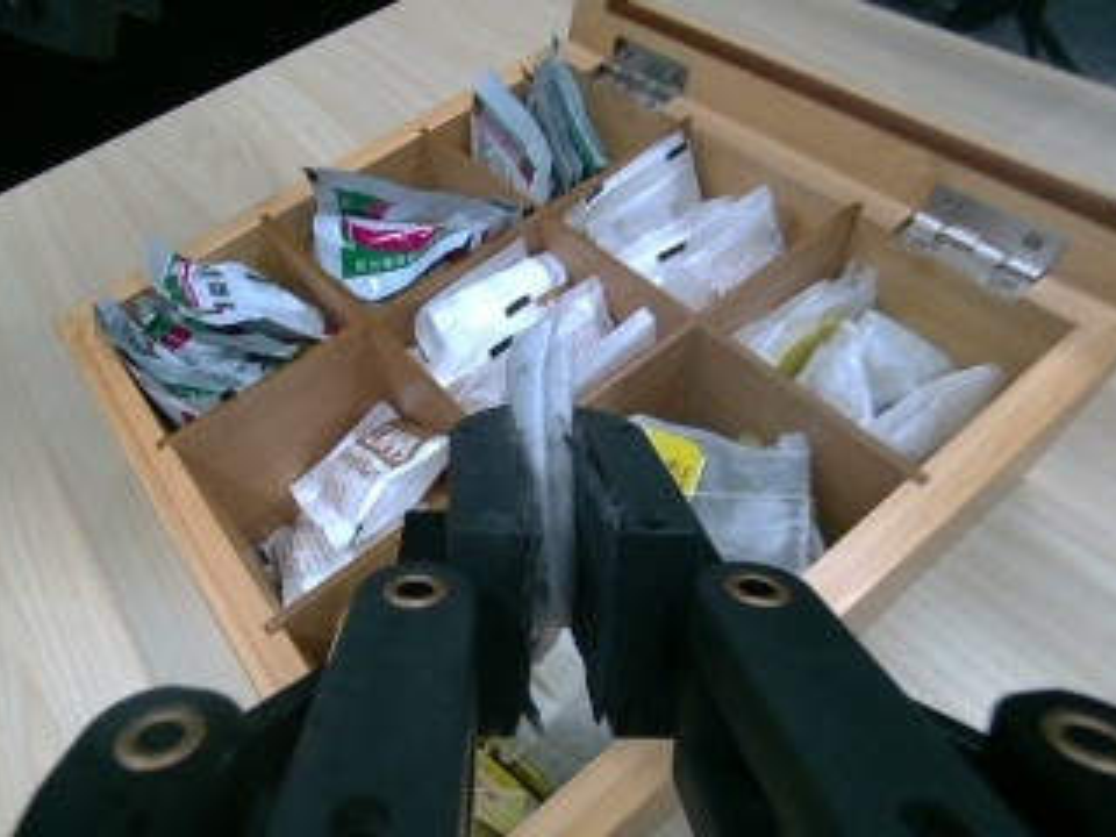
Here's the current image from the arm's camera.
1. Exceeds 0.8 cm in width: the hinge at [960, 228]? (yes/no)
Yes
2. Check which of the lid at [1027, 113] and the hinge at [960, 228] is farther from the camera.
The lid
